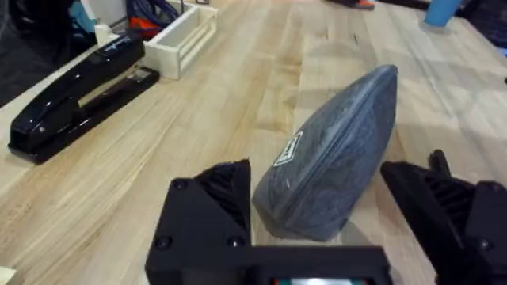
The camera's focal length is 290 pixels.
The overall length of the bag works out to 191 mm.
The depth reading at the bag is 205 mm.
